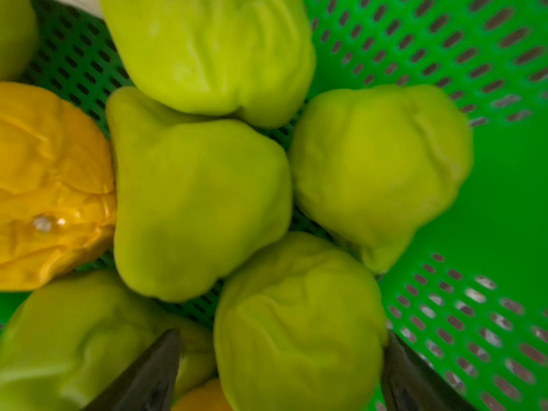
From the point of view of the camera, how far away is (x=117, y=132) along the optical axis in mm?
86

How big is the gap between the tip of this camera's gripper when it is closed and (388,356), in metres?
0.041

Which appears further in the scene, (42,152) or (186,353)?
(186,353)

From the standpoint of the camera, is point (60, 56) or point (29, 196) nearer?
point (29, 196)

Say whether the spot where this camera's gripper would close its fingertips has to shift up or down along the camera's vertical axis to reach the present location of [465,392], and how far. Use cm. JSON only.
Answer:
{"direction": "down", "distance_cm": 2.6}

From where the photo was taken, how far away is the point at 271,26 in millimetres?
76

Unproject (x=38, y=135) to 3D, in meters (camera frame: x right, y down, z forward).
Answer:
(-0.081, -0.022, 0.080)

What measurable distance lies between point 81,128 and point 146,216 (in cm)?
4.7

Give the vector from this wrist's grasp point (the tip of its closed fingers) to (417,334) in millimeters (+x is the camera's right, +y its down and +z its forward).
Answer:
(75, 13, 27)

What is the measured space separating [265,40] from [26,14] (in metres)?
0.112

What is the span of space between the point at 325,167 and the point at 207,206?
0.047 metres

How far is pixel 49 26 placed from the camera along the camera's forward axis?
120 millimetres

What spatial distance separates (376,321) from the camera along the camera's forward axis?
0.271 feet

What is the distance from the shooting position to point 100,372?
0.266 ft

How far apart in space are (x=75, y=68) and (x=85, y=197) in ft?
0.265

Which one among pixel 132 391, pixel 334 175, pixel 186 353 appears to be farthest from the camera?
pixel 186 353

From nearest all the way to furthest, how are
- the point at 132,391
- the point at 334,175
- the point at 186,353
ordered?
the point at 132,391 → the point at 334,175 → the point at 186,353

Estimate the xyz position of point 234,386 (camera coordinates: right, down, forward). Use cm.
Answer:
(-1.4, 5.8, 7.9)

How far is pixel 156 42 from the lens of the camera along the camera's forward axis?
7.2 cm

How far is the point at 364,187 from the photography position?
0.086 m

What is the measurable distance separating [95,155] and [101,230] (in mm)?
27

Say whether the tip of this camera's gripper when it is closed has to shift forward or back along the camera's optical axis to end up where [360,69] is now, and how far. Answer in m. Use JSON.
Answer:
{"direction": "forward", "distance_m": 0.022}

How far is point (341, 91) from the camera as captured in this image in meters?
0.093

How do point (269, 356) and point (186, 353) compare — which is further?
point (186, 353)

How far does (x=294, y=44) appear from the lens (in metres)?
0.080

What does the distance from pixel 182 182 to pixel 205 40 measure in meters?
0.041

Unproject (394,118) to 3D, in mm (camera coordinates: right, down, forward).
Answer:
(44, -29, 83)
